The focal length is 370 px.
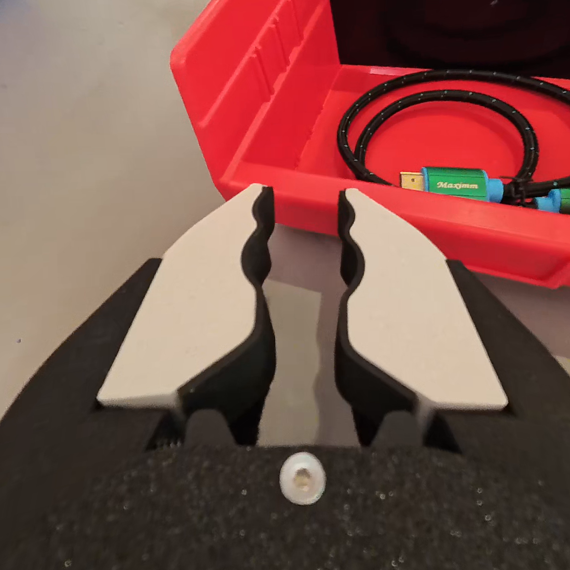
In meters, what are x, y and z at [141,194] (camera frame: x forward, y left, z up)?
(0.236, 0.092, 0.061)

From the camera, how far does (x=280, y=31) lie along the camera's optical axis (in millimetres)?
164

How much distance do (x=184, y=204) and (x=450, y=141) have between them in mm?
164

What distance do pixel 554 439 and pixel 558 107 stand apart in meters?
0.219

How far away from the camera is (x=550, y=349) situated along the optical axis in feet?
0.507

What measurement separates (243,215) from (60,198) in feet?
0.660

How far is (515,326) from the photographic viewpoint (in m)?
0.076

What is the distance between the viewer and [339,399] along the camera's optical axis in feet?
0.544

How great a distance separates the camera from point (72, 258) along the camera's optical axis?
0.226 metres

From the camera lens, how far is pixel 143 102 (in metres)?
0.275

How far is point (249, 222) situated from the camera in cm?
10.4

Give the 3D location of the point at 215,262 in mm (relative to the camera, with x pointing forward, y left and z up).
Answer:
(93, 17, 7)

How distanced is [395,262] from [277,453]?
53mm

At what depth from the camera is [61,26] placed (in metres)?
0.354

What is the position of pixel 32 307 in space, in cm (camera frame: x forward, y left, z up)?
(21.8, 13.8, -0.9)

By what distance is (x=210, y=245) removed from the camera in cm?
9.7
